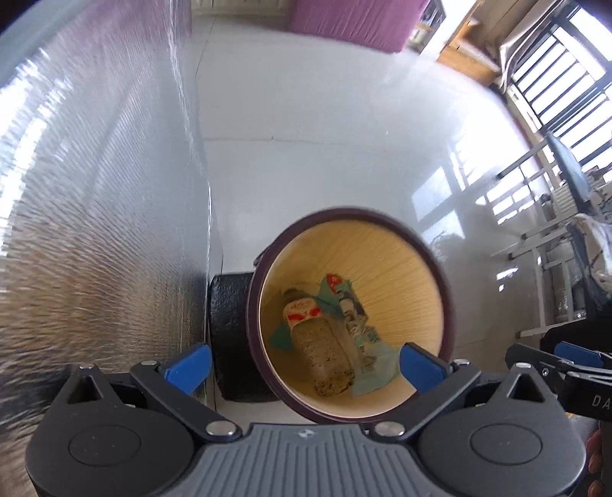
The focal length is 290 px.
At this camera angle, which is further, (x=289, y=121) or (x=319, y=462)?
(x=289, y=121)

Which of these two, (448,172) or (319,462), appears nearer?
(319,462)

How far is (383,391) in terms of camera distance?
341 mm

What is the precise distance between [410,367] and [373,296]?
353mm

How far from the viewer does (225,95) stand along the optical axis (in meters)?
0.929

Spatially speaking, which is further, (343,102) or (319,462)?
(343,102)

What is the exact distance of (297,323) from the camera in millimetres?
430

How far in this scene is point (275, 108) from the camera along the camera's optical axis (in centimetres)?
96.1

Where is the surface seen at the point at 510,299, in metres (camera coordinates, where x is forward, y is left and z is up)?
(1.012, -0.889, -0.097)

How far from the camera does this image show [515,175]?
128.9 centimetres

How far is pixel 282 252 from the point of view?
0.304 meters

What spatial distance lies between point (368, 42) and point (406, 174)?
98.4 centimetres

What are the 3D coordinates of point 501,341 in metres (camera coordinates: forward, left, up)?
(0.945, -0.793, -0.261)

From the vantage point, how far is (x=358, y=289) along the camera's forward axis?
496 millimetres

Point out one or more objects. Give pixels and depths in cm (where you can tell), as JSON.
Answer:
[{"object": "round bin", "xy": [420, 275], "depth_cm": 35.2}, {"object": "plastic bottle", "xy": [319, 340], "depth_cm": 40.3}, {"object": "crumpled green wrapper", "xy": [359, 317]}]

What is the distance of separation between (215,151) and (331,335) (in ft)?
2.453

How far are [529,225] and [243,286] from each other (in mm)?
1537

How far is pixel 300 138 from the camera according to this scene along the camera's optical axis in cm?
94.4
